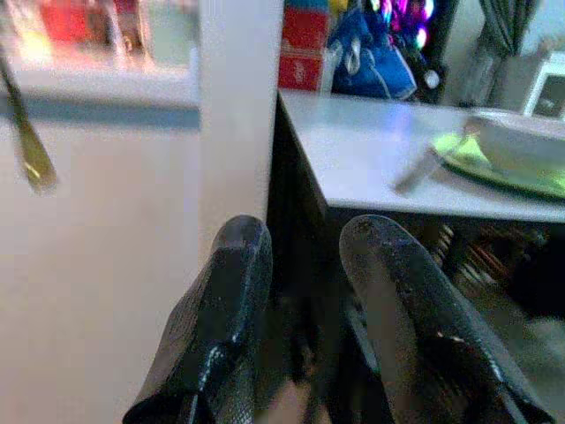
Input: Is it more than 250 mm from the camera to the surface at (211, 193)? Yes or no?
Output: yes
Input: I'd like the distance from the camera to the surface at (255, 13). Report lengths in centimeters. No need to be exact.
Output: roughly 43 cm
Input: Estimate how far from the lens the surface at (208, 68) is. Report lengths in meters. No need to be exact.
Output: roughly 0.46 m
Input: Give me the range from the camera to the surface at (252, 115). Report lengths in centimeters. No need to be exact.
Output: roughly 48 cm
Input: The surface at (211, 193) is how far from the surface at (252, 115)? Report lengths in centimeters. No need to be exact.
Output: roughly 13 cm
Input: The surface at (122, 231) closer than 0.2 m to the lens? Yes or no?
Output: no
